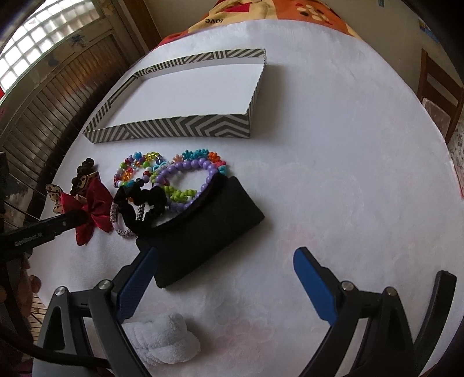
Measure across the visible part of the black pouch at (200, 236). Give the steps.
Physical size ≈ 4.1 cm
Opposite edges: (183, 211), (214, 255)
Apparent size = √((214 − 183)² + (255 − 211)²) = 54 px
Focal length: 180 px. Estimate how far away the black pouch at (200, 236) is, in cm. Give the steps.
Depth = focal length × physical size ÷ apparent size = 180 × 4.1 ÷ 54 = 13.7 cm
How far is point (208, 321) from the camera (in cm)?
12.6
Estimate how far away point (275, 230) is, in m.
0.148
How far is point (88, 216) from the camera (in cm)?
18.2
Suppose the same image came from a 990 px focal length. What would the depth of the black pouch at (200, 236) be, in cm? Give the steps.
Depth = focal length × physical size ÷ apparent size = 990 × 4.1 ÷ 54 = 75.2 cm
